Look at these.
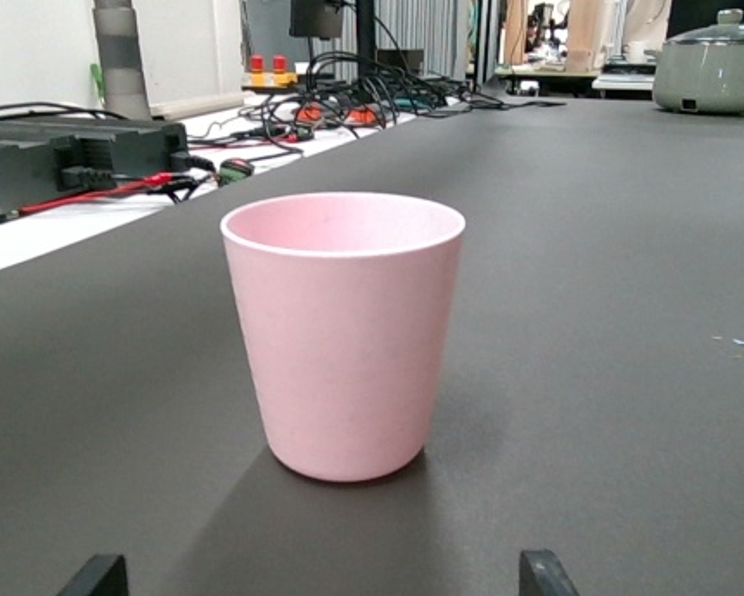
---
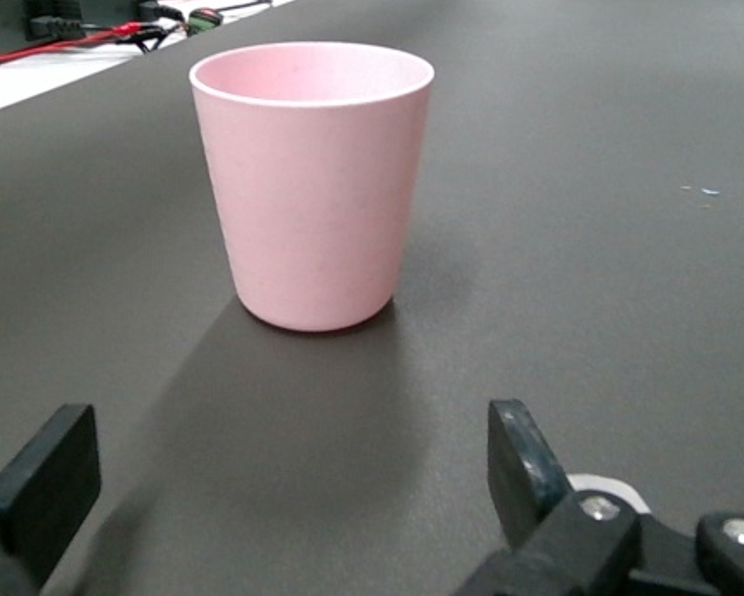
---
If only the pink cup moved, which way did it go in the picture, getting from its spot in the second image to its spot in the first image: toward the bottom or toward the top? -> toward the bottom
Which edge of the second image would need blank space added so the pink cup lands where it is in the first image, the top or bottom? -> top
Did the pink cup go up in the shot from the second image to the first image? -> no
